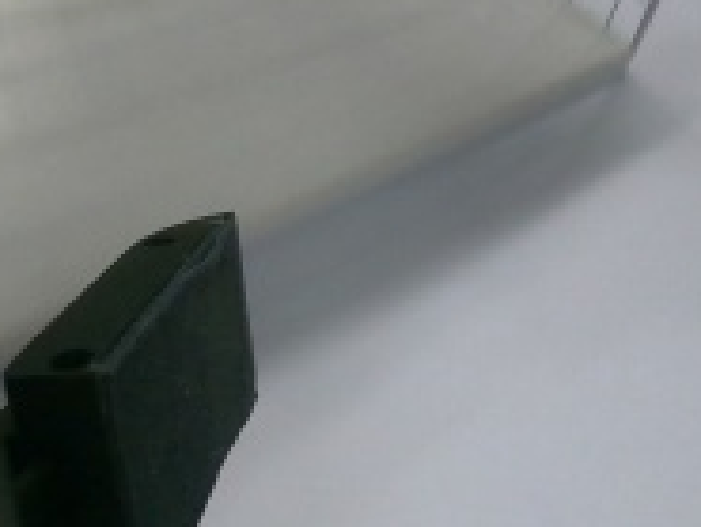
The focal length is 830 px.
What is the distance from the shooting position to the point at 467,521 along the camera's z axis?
0.239m

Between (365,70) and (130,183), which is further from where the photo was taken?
(365,70)

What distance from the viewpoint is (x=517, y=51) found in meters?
0.375

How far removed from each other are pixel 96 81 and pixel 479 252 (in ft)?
0.506

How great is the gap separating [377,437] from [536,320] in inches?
3.09

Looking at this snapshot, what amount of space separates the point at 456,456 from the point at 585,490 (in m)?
0.043

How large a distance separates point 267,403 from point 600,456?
4.27 inches

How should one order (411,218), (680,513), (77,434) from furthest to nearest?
(411,218)
(680,513)
(77,434)

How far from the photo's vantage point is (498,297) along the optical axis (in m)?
0.298

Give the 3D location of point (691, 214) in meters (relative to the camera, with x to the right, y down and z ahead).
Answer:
(0.149, -0.022, 0.343)

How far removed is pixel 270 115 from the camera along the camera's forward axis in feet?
1.058

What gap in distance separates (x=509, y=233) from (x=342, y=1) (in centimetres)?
13.8

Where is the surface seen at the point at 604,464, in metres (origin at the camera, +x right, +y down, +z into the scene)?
(0.083, 0.065, 0.257)

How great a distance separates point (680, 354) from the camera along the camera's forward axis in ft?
0.956

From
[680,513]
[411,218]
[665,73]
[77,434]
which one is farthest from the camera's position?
[665,73]

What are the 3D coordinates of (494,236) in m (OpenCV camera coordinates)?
(0.057, -0.010, 0.318)

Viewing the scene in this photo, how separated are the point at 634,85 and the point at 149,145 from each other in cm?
23.7

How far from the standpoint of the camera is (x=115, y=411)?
0.247 ft

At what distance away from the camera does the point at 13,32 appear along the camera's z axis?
329 millimetres

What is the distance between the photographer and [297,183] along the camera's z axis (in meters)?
0.302

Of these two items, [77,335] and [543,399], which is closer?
[77,335]

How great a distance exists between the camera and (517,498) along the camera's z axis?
246 mm

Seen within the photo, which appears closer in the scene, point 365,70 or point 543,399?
point 543,399
